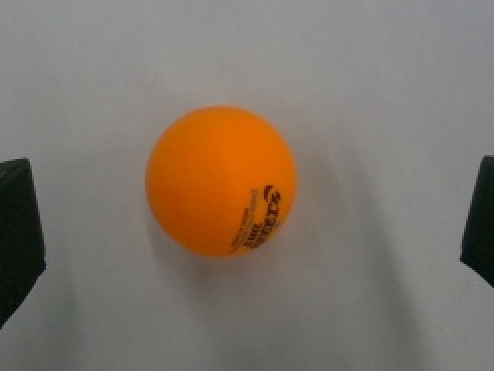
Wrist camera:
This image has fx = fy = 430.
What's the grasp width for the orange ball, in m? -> approximately 0.037 metres
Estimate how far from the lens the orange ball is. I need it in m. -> approximately 0.099 metres
